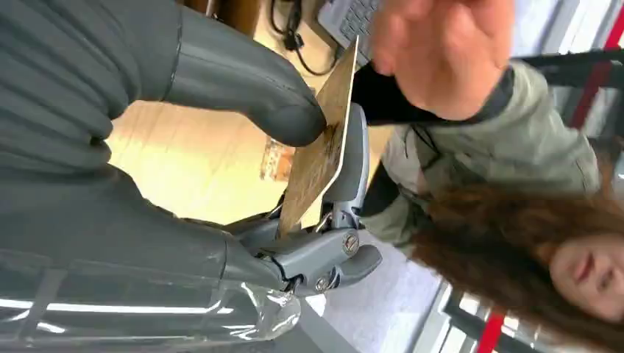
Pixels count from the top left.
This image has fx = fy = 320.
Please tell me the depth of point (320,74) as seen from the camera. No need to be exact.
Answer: about 43 cm
